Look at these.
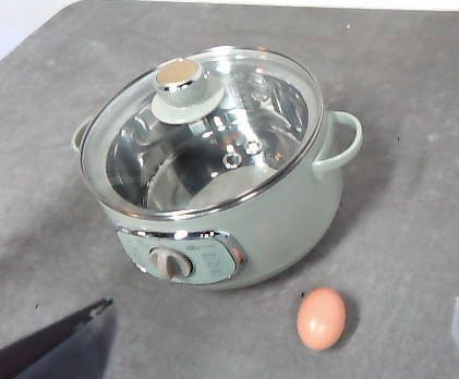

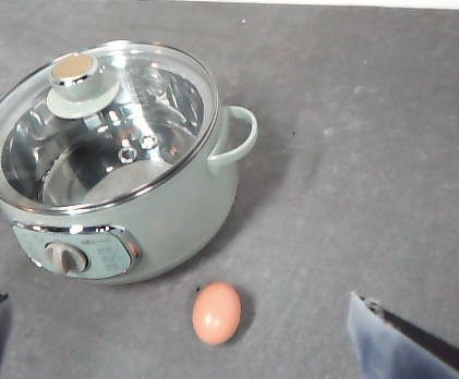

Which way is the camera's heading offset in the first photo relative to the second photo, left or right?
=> left
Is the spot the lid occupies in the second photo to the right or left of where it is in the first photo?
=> left
